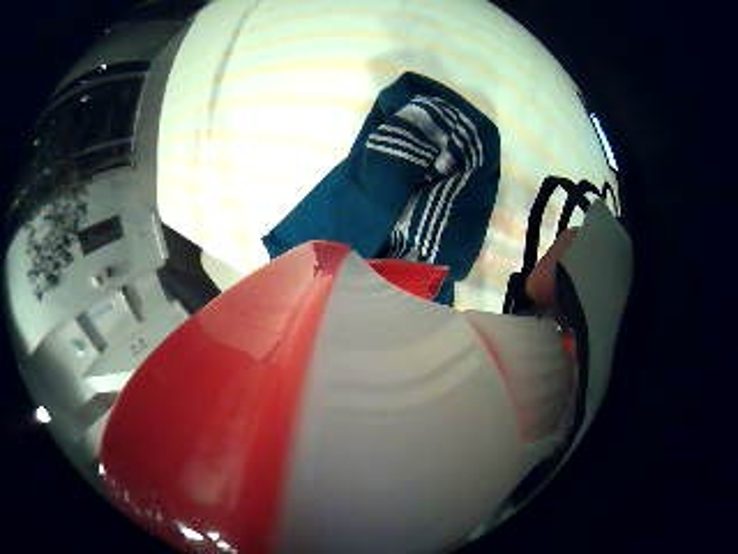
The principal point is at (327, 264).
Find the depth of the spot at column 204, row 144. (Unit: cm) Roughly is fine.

29 centimeters.

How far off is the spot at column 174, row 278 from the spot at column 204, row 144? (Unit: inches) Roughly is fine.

104 inches.

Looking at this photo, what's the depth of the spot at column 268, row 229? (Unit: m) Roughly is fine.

0.30 meters.

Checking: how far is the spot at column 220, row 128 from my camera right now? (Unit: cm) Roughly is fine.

25 centimeters.

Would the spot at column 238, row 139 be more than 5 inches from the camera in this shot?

Yes.

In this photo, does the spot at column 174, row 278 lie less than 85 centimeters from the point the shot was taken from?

No.

